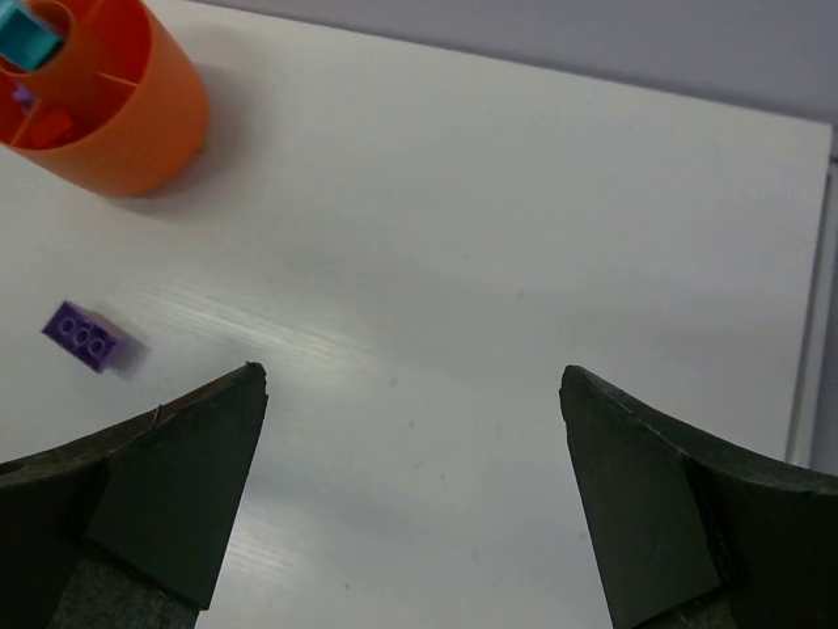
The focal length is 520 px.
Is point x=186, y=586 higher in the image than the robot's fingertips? No.
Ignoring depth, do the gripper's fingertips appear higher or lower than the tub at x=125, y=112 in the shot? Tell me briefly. The gripper's fingertips are lower in the shot.
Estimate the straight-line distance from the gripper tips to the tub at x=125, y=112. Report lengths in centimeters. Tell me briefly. The fingertips are 33.4 cm from the tub at x=125, y=112.
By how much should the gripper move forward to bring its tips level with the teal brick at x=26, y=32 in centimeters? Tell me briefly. The teal brick at x=26, y=32: 26.4 cm.
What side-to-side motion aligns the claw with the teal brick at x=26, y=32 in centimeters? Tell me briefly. 25.5 cm left.
